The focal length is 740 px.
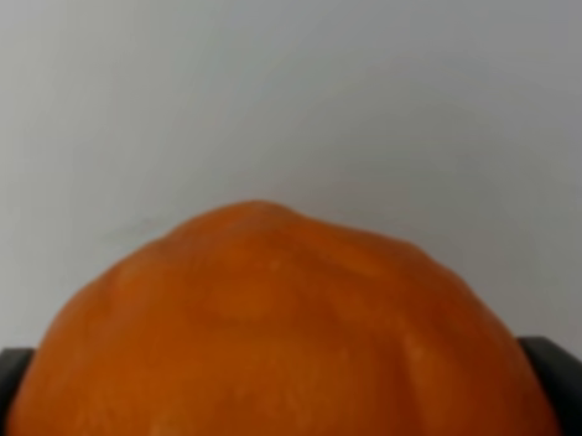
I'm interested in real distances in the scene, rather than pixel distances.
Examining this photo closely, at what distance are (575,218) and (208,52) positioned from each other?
0.321 feet

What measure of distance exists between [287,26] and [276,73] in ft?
0.036

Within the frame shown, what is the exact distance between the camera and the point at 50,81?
17.2cm

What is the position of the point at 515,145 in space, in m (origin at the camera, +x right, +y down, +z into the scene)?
(0.054, -0.018, 0.184)

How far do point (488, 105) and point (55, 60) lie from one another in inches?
4.05

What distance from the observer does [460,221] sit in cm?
18.6

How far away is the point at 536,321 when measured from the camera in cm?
19.3

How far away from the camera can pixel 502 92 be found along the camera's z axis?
181 millimetres

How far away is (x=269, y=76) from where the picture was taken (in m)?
0.176

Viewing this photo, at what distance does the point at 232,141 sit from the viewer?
0.178 m

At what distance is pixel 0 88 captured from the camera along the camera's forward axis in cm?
17.1

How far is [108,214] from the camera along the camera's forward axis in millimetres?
179

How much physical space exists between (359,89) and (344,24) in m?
0.016

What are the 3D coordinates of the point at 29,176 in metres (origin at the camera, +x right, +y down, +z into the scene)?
(-0.063, -0.010, 0.176)

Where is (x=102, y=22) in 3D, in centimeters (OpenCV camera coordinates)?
(-4.4, -4.5, 17.0)

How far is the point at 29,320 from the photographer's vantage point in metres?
0.183

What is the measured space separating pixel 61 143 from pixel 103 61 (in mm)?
22

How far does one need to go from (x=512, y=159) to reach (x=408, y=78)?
32 mm
